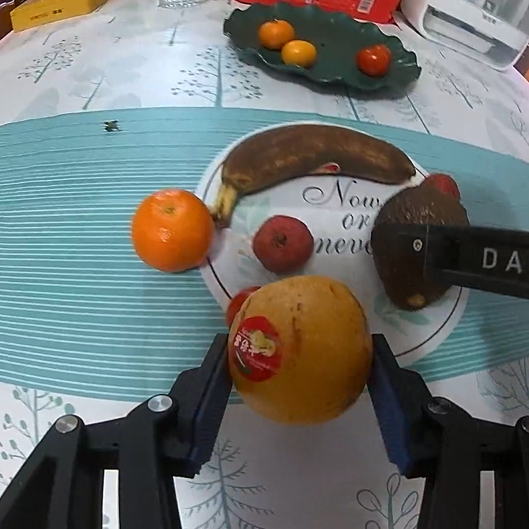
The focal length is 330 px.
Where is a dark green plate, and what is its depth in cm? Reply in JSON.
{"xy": [336, 35], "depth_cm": 36.5}
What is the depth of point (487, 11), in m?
0.387
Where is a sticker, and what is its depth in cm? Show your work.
Location: (257, 347)
Edge pixels: (256, 316), (256, 381)
Span in the image = 381 - 316 = 65 px
Real span: about 2.0 cm
Depth = focal length * real span / span in the image = 330 * 2.0 / 65 = 10.2 cm
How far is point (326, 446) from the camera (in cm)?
14.7
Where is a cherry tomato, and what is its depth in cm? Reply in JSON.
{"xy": [375, 59], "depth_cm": 30.6}
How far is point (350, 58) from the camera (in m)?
0.336
